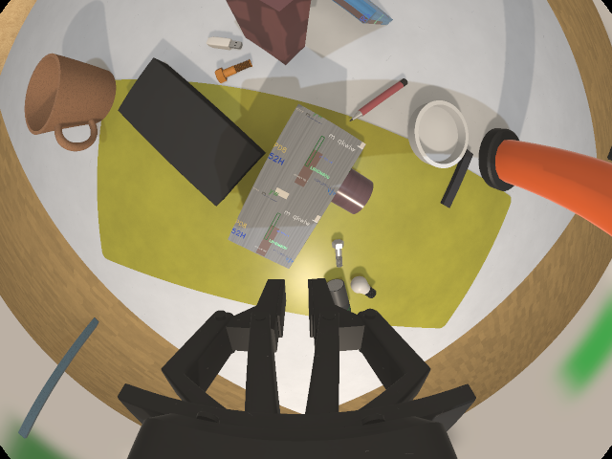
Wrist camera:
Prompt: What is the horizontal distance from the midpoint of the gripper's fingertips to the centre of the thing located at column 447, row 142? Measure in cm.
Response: 18.8

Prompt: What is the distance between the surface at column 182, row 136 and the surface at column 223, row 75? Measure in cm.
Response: 7.5

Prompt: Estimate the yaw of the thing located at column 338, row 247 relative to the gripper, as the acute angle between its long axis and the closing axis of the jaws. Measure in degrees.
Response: 83

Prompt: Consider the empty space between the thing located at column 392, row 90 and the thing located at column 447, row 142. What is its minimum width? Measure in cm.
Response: 2.9

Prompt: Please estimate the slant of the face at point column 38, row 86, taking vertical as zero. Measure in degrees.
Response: 3

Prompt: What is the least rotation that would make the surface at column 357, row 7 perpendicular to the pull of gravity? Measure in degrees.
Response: 38

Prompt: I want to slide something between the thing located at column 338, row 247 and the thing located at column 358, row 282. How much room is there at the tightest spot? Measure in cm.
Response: 2.6

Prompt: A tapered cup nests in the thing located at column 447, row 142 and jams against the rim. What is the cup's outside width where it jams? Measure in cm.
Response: 6.9

